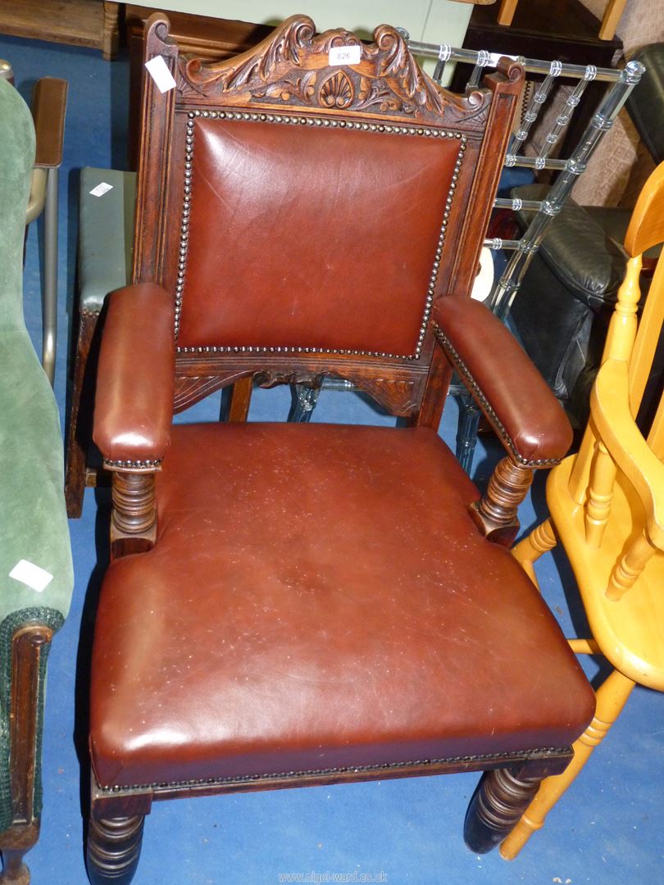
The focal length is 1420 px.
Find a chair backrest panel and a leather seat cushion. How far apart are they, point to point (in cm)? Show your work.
Chair backrest panel: pixel (313, 209), depth ≈ 203.1 cm
Leather seat cushion: pixel (320, 614), depth ≈ 188.6 cm
Offset in the image plane ≈ 56.4 cm
Depth offset = 203.1 − 188.6 = 14.5 cm
Total distance = √(offset in the image plane² + depth offset²) = √(56.4² + 14.5²) = 58.2 cm
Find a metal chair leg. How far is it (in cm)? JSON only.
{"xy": [51, 277], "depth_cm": 256.7}
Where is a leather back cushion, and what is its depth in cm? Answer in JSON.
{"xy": [311, 234], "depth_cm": 204.6}
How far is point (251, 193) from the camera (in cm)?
199.2
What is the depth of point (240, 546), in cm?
194.5
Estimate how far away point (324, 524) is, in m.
2.01
